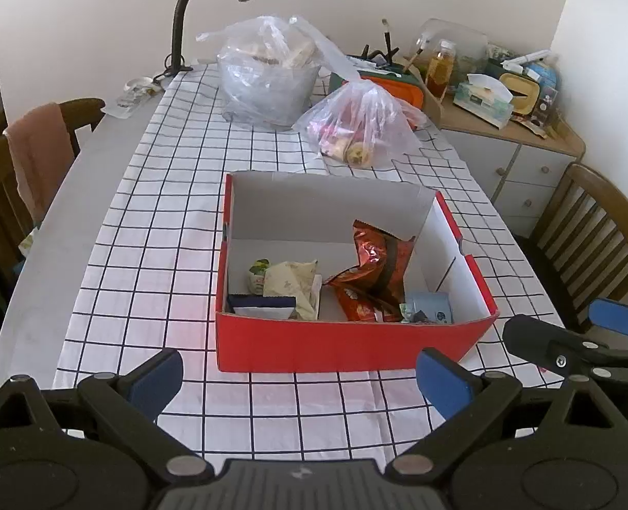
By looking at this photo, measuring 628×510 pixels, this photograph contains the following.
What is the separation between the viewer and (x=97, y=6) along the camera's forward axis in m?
0.76

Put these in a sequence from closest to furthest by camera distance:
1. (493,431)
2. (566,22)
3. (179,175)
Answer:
(493,431) → (179,175) → (566,22)

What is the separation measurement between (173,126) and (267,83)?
206 mm

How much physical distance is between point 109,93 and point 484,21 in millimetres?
1181

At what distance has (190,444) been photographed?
0.31 metres

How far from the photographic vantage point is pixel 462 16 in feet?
3.18

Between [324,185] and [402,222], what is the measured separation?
12.8cm

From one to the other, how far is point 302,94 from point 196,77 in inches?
12.15

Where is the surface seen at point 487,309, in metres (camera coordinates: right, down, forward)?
(0.178, 0.055, 0.365)

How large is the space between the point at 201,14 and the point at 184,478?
3.612ft

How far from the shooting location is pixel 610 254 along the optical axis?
88.7cm

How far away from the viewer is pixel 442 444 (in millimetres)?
65

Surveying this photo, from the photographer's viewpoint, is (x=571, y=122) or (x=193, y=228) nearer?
(x=193, y=228)

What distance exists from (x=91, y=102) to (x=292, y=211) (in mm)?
609

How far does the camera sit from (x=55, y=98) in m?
0.91

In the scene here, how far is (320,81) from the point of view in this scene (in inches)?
35.78

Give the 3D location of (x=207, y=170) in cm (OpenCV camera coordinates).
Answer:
(-17.6, -14.1, 61.2)

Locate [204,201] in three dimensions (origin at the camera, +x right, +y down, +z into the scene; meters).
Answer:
(-0.163, -0.080, 0.554)

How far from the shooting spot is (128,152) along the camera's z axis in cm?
62.0

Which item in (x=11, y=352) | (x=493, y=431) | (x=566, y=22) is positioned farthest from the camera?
(x=566, y=22)

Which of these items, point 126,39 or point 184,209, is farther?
point 126,39

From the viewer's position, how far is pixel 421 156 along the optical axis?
76.8 centimetres
